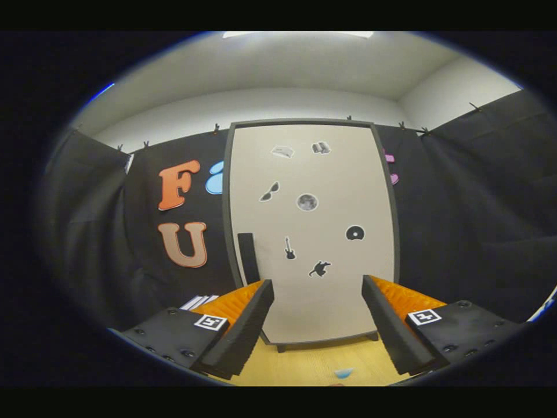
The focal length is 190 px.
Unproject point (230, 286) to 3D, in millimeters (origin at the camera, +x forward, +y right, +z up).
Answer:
(840, -249, -423)

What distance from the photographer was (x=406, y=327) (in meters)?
0.060

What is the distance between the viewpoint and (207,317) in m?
0.083

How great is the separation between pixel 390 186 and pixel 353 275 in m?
0.262

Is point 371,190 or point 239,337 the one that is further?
point 371,190

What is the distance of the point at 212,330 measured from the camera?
70 millimetres

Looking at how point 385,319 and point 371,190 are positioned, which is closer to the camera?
point 385,319

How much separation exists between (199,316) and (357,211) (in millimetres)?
390

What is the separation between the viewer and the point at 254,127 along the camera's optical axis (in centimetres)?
43.9

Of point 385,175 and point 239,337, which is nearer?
point 239,337

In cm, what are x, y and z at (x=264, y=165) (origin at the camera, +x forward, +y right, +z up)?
(41.9, -3.3, 11.1)

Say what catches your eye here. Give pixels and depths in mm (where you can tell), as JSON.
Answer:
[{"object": "wooden tabletop", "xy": [310, 363]}, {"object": "dark vertical handle", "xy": [248, 257], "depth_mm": 368}, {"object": "tall cabinet", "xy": [310, 232], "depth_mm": 397}]

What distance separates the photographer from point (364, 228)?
393mm

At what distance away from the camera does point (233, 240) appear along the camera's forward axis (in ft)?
1.320

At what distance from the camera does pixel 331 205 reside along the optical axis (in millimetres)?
403

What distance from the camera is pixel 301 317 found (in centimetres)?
38.1

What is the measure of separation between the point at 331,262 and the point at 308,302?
12.2 cm

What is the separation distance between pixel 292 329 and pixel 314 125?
1.936 ft
